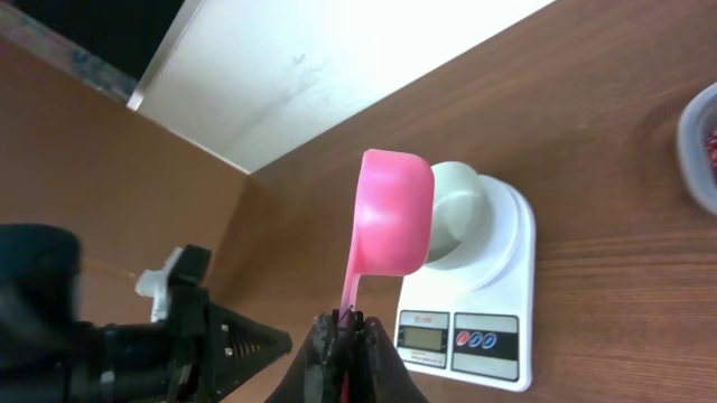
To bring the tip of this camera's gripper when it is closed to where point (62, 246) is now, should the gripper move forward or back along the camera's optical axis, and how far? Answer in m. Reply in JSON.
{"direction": "forward", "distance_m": 0.116}

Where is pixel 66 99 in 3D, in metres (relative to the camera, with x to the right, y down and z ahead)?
(-0.717, -0.253, 0.894)

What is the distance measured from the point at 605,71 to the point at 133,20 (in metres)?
1.00

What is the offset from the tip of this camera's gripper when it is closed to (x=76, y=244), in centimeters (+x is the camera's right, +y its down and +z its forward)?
(-16.8, -0.8, 12.3)

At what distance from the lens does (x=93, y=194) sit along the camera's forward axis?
87.7cm

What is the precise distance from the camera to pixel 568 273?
334 millimetres

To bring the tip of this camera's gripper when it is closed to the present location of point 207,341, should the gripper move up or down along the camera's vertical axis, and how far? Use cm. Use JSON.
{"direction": "down", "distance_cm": 7.2}

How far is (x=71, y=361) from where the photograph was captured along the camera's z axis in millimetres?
225

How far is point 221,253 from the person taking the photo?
1.02m

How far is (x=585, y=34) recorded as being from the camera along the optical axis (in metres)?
0.45

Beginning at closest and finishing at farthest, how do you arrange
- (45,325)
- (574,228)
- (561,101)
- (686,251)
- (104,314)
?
(45,325) < (686,251) < (574,228) < (561,101) < (104,314)

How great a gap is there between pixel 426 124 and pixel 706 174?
404 mm

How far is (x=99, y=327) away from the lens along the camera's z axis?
0.825 ft

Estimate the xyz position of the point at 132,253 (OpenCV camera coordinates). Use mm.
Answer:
(-556, 131, 902)

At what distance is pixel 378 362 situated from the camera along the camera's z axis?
67 millimetres

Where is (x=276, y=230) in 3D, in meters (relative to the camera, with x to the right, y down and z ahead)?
(-0.181, 0.066, 0.832)

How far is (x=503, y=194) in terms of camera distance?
0.38 meters

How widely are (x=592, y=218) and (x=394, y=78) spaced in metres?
0.48

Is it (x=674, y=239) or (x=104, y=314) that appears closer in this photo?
(x=674, y=239)

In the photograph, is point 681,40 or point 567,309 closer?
point 567,309

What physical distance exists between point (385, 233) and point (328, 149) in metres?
0.74

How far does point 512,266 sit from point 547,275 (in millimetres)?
33

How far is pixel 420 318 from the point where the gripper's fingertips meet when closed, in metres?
0.33

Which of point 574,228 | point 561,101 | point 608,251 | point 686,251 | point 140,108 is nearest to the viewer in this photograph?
point 686,251

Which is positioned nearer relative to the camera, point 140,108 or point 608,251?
point 608,251

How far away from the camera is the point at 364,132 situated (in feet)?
2.45

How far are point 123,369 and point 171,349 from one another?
3.0 centimetres
